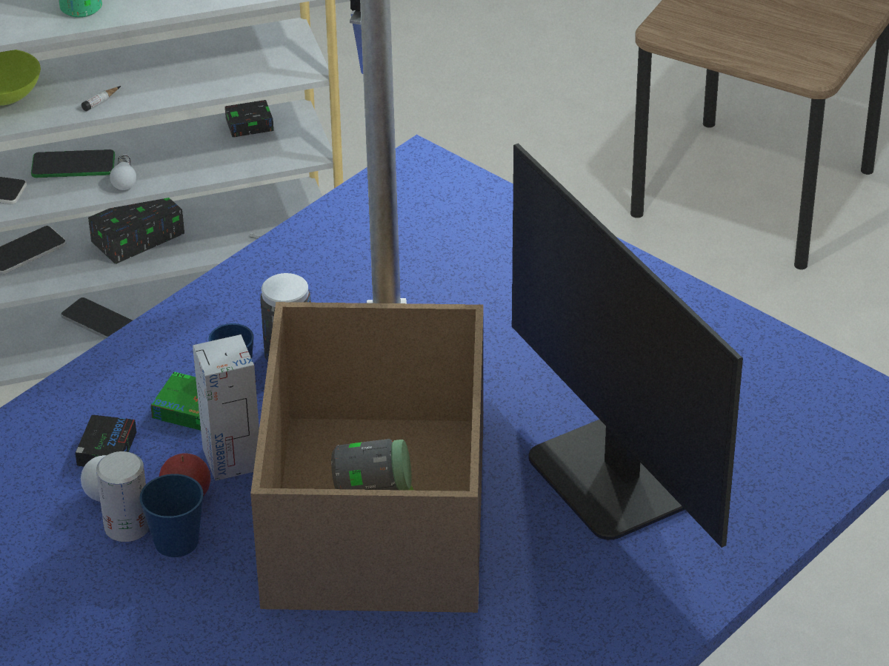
how far away is the box at (x=227, y=405) from the camera in this shot
3.53 m

From the camera, how far is the monitor at (x=621, y=370)?
3.45 m

Depth to the can at (x=122, y=496), please.
3.45 m

Give me the range from the camera to the cup at (x=173, y=513).
3.52 m

Which is the more faraway one, the spot at pixel (x=218, y=462) or the spot at pixel (x=599, y=143)?
the spot at pixel (x=599, y=143)

Looking at this photo, what's the depth of the spot at pixel (x=224, y=531)?
3.53 m

Tell me the distance from the viewpoint to the spot at pixel (x=522, y=259).
3.61 m

